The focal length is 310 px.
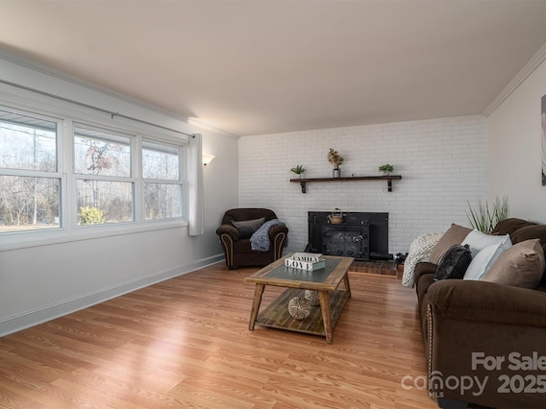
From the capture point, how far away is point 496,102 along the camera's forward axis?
4.07 m

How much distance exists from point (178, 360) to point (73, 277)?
170cm

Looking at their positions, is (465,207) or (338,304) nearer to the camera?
(338,304)

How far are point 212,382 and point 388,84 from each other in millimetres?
3320

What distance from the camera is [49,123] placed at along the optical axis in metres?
3.03

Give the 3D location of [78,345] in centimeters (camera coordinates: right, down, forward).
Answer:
(-154, 111, 238)

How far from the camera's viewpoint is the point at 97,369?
2051 millimetres

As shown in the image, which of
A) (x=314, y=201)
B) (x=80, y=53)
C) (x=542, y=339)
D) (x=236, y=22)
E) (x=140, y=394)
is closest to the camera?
(x=542, y=339)

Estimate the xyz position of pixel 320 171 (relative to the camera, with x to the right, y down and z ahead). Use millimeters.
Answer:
(878, -615, 5738)

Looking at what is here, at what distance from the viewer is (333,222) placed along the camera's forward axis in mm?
5458

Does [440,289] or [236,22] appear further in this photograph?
[236,22]

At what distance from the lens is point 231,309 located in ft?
10.4

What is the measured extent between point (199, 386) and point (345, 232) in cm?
401

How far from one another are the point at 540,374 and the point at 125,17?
3180mm

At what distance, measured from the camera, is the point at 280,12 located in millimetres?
2049

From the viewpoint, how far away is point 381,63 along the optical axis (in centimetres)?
290

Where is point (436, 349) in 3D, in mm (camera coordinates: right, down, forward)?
(872, 776, 1669)

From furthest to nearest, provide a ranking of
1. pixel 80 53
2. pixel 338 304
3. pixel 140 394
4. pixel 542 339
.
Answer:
pixel 338 304, pixel 80 53, pixel 140 394, pixel 542 339

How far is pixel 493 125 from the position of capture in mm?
4409

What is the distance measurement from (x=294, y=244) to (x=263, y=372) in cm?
395

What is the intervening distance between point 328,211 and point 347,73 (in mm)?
2973

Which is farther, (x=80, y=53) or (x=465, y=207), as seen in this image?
(x=465, y=207)

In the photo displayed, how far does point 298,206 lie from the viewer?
5.91m
